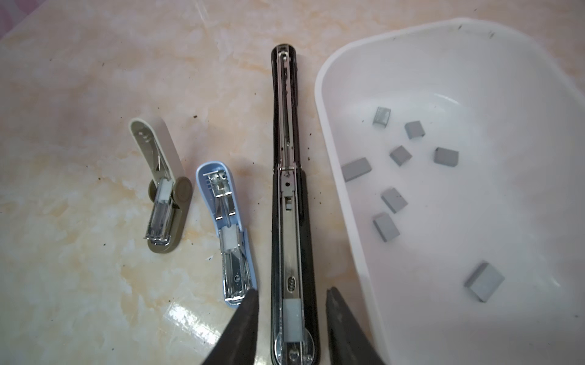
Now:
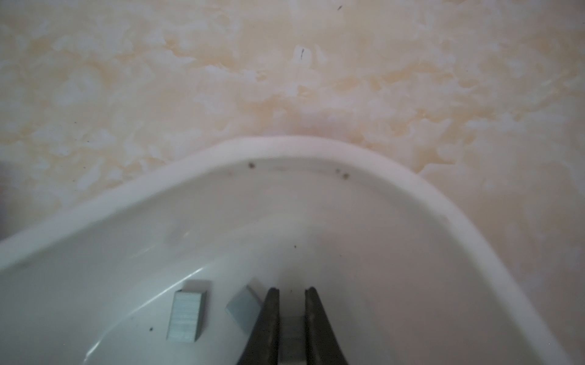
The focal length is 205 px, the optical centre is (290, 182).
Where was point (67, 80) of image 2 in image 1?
[326, 28]
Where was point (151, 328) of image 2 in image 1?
[362, 120]
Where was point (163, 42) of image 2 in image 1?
[372, 17]
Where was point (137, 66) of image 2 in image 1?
[359, 26]
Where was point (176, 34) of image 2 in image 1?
[379, 15]
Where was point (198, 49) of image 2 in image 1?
[390, 22]
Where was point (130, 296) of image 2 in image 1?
[354, 108]
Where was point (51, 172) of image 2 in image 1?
[319, 61]
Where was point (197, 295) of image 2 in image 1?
[387, 112]
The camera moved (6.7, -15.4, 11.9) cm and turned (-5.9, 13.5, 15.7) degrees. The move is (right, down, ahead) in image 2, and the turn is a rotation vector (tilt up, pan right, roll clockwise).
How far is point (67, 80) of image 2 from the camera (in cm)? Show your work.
Match in image 1: (326, 28)
Lens distortion: small, but non-square pixels can throw off triangulation
Depth by eye ≈ 12.5 cm
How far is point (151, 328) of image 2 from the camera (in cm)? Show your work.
Match in image 1: (362, 120)
Lens distortion: small, but non-square pixels can throw off triangulation
Depth by eye ≈ 9.4 cm
